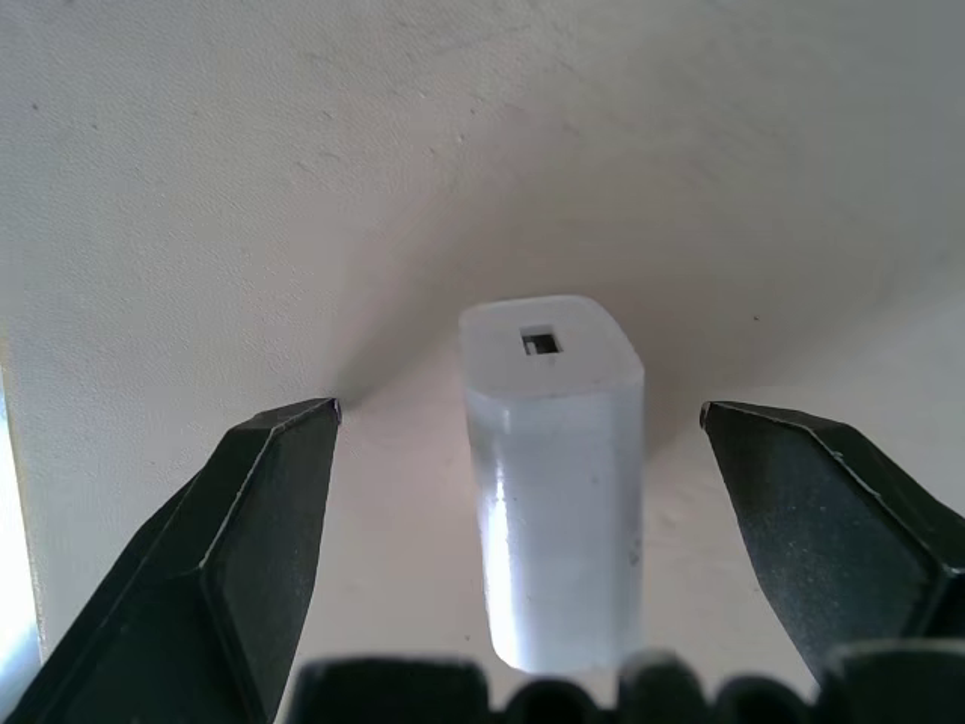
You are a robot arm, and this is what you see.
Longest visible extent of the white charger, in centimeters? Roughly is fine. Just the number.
6

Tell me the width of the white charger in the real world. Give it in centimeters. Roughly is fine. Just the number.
2

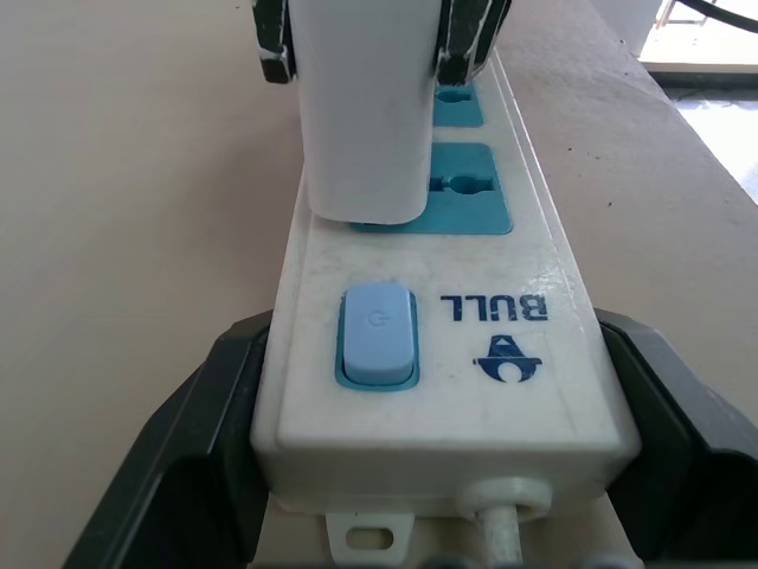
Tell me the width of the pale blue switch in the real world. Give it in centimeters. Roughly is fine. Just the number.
1

